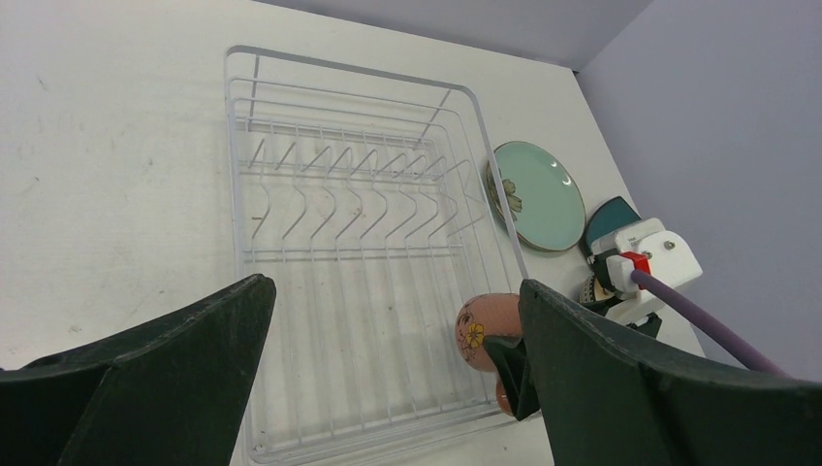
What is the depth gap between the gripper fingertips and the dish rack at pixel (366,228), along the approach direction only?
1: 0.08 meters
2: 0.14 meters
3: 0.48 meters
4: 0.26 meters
4
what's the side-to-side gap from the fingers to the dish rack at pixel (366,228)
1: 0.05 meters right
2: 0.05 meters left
2
